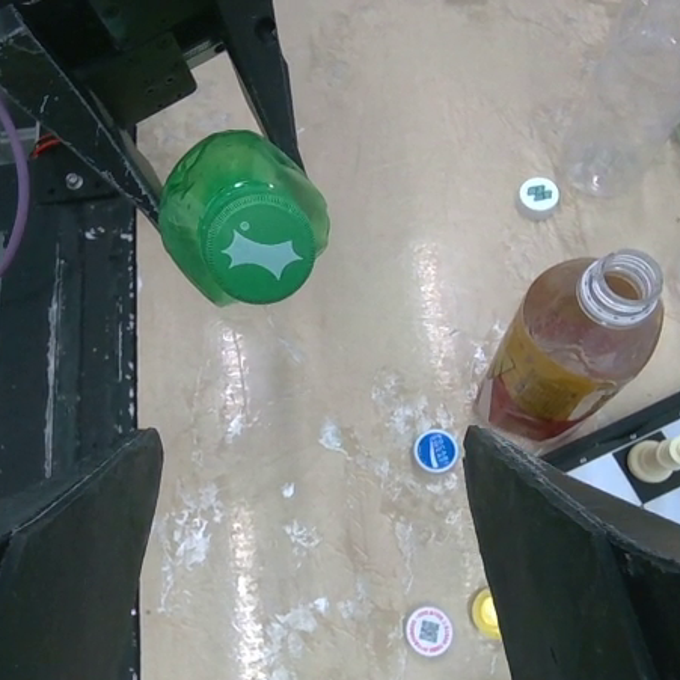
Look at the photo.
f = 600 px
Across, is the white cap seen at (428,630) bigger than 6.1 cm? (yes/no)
no

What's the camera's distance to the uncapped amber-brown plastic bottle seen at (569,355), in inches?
10.6 in

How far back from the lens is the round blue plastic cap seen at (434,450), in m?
0.391 m

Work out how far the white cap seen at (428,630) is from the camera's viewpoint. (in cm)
36.3 cm

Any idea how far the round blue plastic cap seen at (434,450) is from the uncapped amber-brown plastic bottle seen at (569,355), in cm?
14.1 cm

